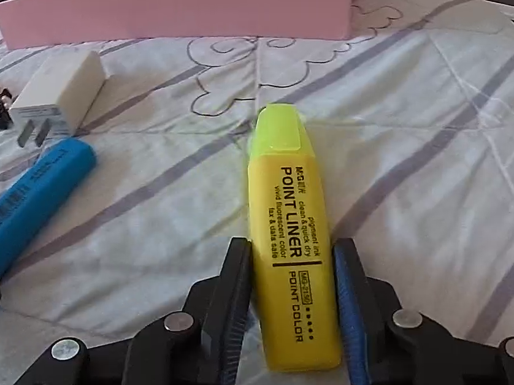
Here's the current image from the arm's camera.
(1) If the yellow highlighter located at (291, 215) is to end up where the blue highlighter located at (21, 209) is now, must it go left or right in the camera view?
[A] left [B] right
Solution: A
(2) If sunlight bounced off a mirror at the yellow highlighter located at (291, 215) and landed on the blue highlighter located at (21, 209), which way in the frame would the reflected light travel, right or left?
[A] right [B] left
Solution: B
